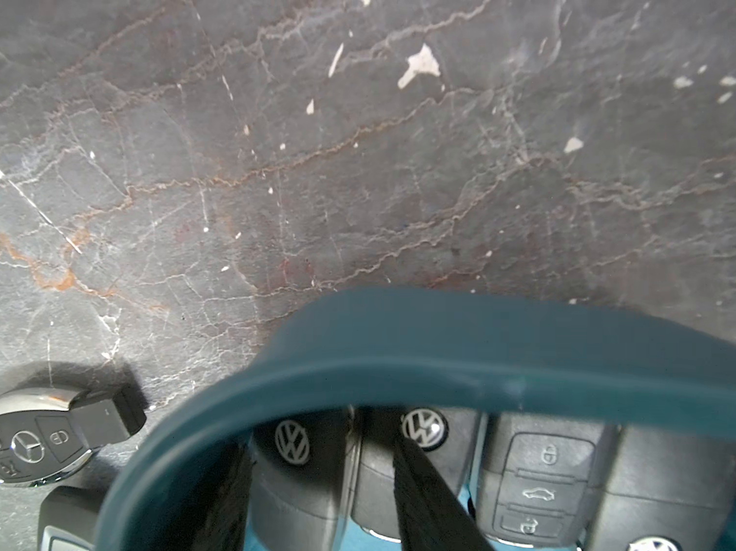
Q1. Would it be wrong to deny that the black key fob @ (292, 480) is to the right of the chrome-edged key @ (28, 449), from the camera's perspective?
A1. yes

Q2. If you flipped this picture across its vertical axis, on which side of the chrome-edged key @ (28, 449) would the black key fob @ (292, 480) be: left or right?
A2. left

